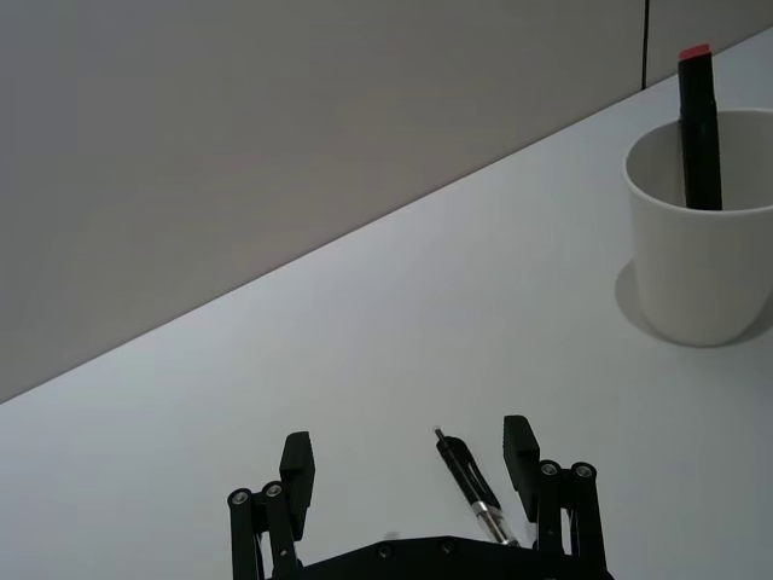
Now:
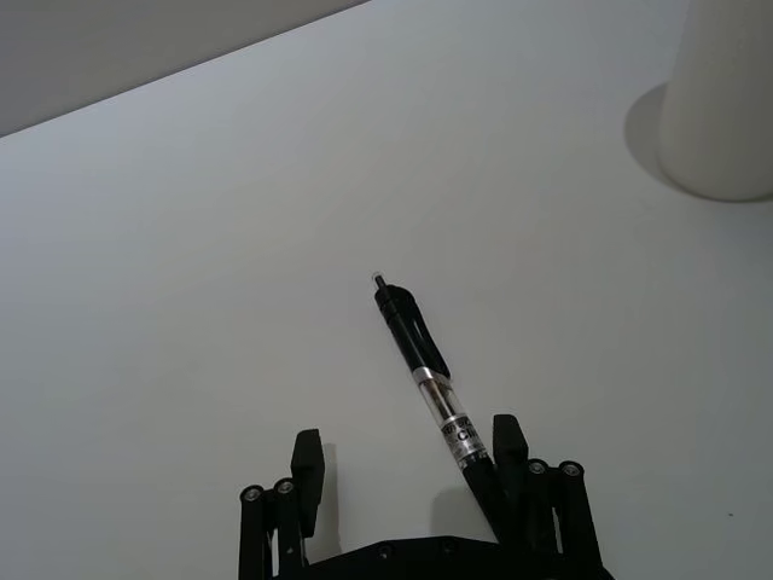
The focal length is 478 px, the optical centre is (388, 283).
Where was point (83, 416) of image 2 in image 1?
[226, 554]
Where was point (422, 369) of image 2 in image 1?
[478, 503]
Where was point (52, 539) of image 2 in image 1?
out of view
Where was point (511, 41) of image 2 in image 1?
[521, 228]
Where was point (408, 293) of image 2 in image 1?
[462, 441]
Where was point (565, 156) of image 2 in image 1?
[572, 320]
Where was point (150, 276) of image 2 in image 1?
[266, 438]
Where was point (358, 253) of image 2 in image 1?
[420, 410]
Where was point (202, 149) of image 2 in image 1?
[295, 333]
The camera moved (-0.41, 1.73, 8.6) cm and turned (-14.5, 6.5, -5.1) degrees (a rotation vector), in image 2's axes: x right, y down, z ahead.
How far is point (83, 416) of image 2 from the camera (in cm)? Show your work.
In image 1: (226, 554)
Lens distortion: small
Without the rotation = (226, 554) rotated by (14.5, -6.5, 5.1) degrees = (165, 404)
Shift in x = 165 - 83 = 82 px
Pixels from centre = 165 - 388 = -223 px
Depth = (focal length * move right - pixels from centre * move ahead) / shift = (478 * (-0.41) - (-223) * 8.6) / 82 = (-195.98 - (-1917.8)) / 82 = 1721.82 / 82 = 21.0 cm
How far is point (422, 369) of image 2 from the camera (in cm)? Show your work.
In image 1: (478, 503)
Lens distortion: small
Without the rotation = (478, 503) rotated by (14.5, -6.5, 5.1) degrees = (405, 371)
Shift in x = 405 - 422 = -17 px
Pixels from centre = 405 - 388 = 17 px
Depth = (focal length * move right - pixels from centre * move ahead) / shift = (478 * (-0.41) - 17 * 8.6) / (-17) = (-195.98 - 146.2) / (-17) = -342.18 / (-17) = 20.1 cm
